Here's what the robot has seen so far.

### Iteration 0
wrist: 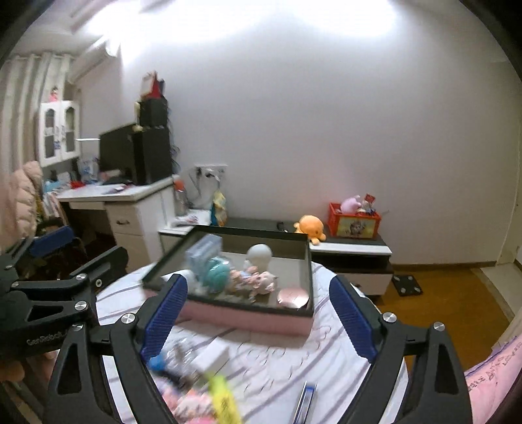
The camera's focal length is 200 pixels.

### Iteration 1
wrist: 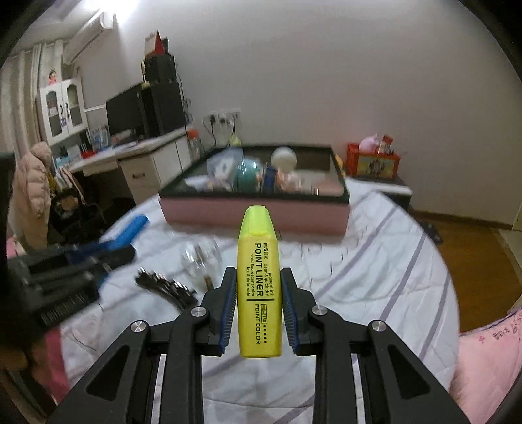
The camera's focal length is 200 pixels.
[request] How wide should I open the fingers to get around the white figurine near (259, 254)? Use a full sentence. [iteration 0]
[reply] A gripper closing on the white figurine near (259, 254) needs an opening of about 5 cm.
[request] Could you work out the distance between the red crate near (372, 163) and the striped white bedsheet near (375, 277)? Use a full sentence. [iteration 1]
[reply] The distance from the red crate near (372, 163) to the striped white bedsheet near (375, 277) is 110 cm.
